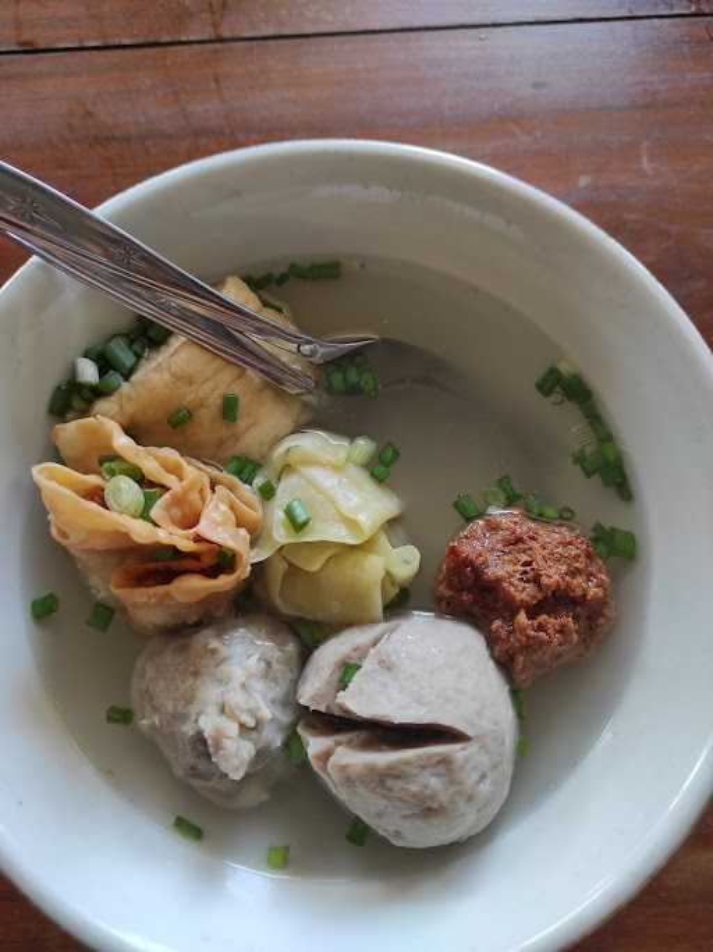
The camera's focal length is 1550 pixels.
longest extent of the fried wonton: 5.8 cm
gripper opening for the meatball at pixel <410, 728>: 5.7 cm
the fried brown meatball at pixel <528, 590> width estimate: 4.5 cm
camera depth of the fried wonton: 38.0 cm
